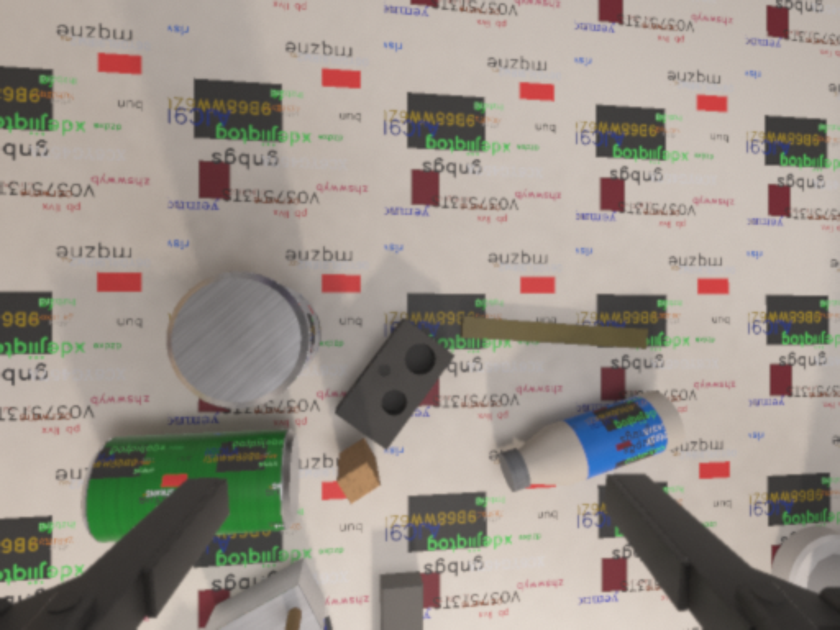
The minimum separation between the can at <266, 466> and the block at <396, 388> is 3.0 centimeters.
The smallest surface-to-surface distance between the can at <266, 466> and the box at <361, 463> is 2.9 centimeters.
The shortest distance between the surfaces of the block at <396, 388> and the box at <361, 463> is 0.6 centimeters.
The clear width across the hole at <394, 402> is 1.9 centimeters.
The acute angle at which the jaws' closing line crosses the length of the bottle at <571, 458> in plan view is 16 degrees.
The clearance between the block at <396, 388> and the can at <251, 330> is 3.6 centimeters.
